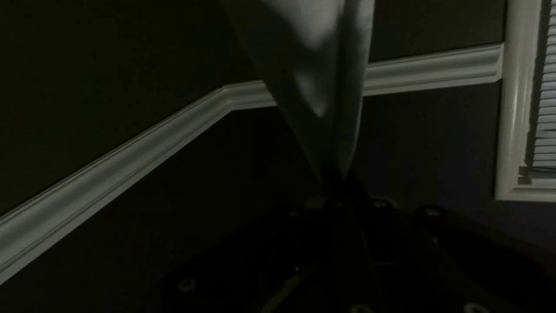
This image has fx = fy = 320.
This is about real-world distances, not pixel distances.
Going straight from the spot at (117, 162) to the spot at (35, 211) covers 0.185 metres.
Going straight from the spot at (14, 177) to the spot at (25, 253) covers 0.136 metres.
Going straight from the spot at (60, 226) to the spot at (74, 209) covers 0.039 metres.
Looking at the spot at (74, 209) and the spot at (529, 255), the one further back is the spot at (74, 209).
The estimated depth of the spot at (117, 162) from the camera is 0.727 metres.
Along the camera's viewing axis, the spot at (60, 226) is 0.616 metres out.
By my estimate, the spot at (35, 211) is 0.581 metres from the camera.
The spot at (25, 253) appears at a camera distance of 0.561 metres.
